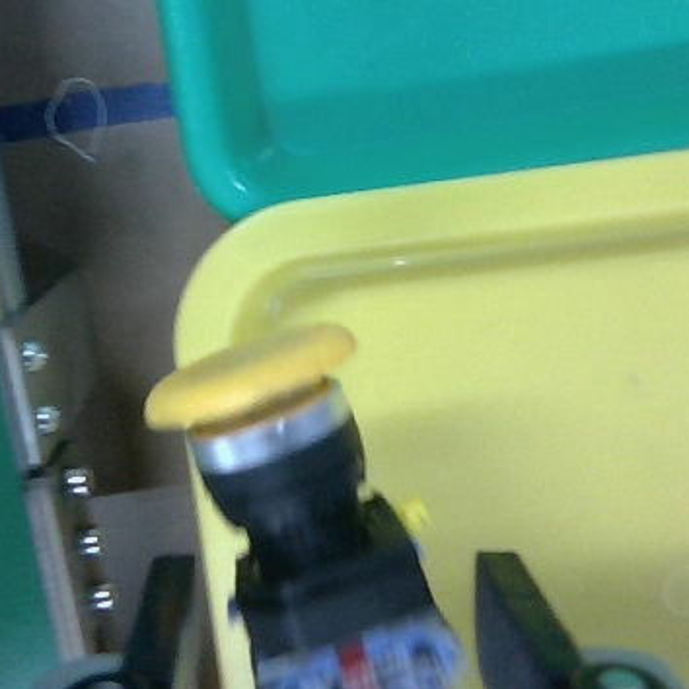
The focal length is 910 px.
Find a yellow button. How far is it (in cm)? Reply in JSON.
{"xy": [246, 378], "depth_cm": 15.0}
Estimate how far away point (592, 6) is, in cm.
23.8
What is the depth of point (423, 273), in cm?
25.0
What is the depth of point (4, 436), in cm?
19.4
